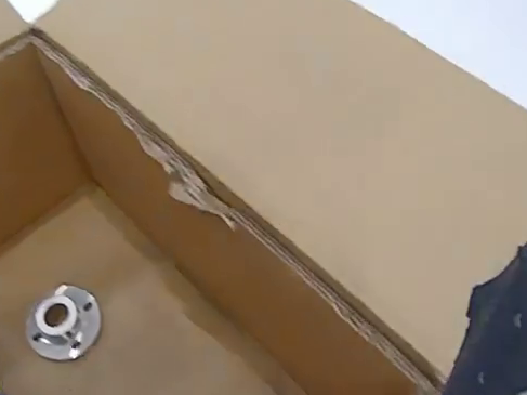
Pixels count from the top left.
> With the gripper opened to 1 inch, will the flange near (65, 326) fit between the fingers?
no
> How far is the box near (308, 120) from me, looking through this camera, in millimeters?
246 millimeters
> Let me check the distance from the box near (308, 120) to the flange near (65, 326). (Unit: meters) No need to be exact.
0.23 meters
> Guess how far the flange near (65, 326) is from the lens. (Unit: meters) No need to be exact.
0.36 meters
